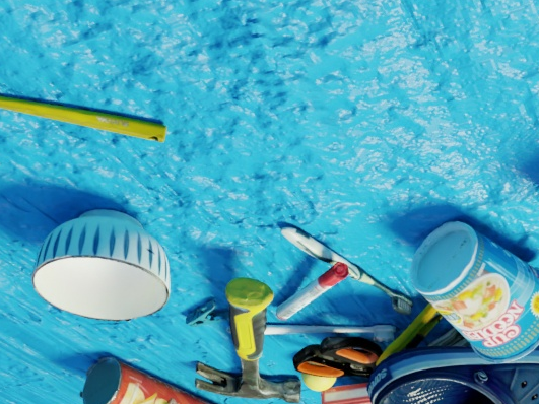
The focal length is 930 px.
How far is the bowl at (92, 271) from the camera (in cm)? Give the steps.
Edge pixels: (33, 270), (170, 270)
Real size across the line of sight: about 11.9 cm
Apparent size = 170 - 33 = 137 px
Depth = focal length * real size / apparent size = 930 * 11.9 / 137 = 80.8 cm
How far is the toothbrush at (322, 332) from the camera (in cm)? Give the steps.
Edge pixels: (264, 332), (396, 333)
Real size across the line of sight: about 14.1 cm
Apparent size = sqrt((396 - 264)^2 + (333 - 332)^2) = 132 px
Depth = focal length * real size / apparent size = 930 * 14.1 / 132 = 99.3 cm
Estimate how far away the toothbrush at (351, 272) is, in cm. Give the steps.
Edge pixels: (276, 308), (412, 308)
Real size across the line of sight: about 12.6 cm
Apparent size = 412 - 276 = 136 px
Depth = focal length * real size / apparent size = 930 * 12.6 / 136 = 86.2 cm
